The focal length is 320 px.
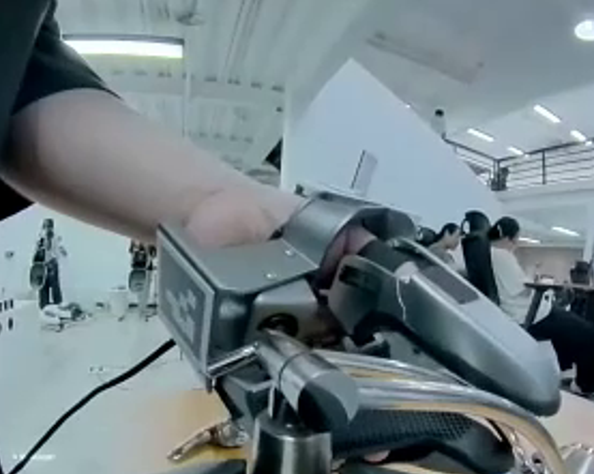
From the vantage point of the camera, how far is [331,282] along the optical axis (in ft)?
0.50

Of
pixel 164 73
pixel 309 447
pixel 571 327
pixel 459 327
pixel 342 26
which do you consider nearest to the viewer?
pixel 309 447

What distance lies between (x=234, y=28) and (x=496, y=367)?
3015mm

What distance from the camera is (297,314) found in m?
0.13

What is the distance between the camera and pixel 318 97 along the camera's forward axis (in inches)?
124.81

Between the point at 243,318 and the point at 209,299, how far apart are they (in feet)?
0.05

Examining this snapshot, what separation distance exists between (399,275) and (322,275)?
35 millimetres

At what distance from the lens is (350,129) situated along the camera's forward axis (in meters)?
3.22

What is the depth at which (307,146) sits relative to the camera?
3.17 metres

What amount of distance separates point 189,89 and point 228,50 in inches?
24.63

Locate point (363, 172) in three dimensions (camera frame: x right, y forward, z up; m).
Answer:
(0.620, 3.087, 0.616)

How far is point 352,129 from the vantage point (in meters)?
3.22

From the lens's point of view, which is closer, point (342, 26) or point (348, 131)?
point (342, 26)

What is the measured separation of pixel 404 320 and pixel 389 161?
347.1cm

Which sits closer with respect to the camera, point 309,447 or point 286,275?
point 309,447

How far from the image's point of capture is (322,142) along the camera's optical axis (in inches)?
125.32

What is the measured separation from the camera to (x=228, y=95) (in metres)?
3.35

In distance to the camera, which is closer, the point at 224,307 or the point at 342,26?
the point at 224,307

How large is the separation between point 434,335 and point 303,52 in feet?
10.36

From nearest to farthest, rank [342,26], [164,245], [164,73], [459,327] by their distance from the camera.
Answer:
[459,327] < [164,245] < [342,26] < [164,73]

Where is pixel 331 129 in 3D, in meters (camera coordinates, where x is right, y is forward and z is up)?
(0.329, 3.189, 1.048)

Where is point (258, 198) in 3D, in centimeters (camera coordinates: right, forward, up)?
(-2.1, 18.1, 2.2)

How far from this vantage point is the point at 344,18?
2.12 metres
